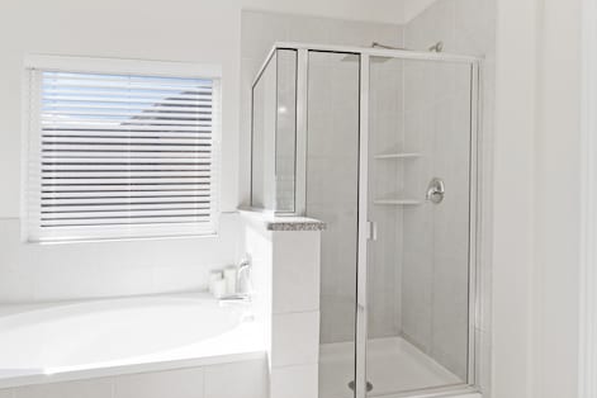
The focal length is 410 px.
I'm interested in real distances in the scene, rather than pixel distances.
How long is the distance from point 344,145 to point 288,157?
0.27m

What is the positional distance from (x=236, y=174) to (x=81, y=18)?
4.22 ft

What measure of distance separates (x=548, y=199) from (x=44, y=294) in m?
2.64

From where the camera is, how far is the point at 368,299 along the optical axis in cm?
207

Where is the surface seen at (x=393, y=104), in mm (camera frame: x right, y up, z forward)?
(470, 472, 2042)

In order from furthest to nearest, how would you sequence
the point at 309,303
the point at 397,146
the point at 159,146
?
the point at 159,146
the point at 397,146
the point at 309,303

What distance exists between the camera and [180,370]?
1638 millimetres

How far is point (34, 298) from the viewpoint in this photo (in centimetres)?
233

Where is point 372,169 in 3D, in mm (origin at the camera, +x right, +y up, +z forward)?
(356, 148, 2015)

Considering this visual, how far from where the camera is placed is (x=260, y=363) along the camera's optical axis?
5.71ft

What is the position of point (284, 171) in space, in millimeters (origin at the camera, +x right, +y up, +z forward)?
(-68, 130, 1923)

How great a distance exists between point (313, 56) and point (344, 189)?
0.64 m

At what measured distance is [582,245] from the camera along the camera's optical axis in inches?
64.5

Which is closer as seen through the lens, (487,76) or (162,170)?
(487,76)

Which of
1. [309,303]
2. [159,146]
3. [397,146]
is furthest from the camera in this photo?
[159,146]

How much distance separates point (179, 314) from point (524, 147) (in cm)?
199

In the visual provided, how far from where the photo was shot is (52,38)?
89.5 inches

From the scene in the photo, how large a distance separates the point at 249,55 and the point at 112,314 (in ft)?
5.78

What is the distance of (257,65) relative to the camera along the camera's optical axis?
259cm

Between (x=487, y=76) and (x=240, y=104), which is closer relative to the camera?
(x=487, y=76)

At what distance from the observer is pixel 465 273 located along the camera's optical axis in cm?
222

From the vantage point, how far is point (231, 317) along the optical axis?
2295 mm
